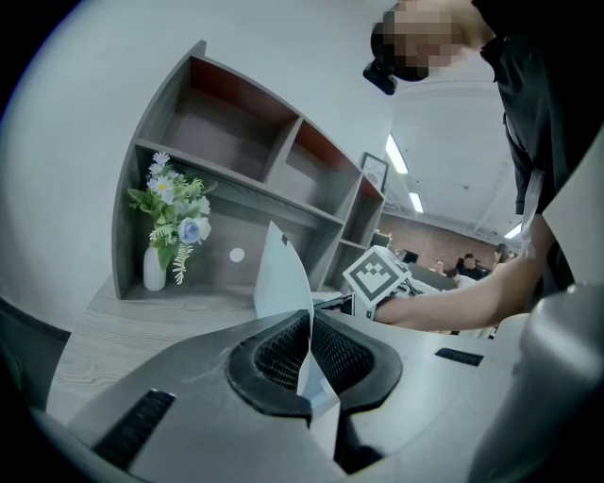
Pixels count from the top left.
What depth would a depth sensor at the camera report for the surface at column 350, row 225?
[A] 0.380 metres [B] 0.766 metres
=> [B] 0.766 metres
What depth would a depth sensor at the camera report for the surface at column 323, row 330?
[A] 0.089 metres [B] 0.043 metres
=> [A] 0.089 metres
What depth would a depth sensor at the camera report for the surface at column 386, row 164?
[A] 3.161 metres [B] 0.304 metres [C] 0.663 metres [D] 1.448 metres
=> [C] 0.663 metres
What depth would a depth sensor at the camera report for the surface at column 383, row 221?
[A] 24.842 metres [B] 11.297 metres [C] 5.137 metres [D] 54.625 metres
=> [C] 5.137 metres
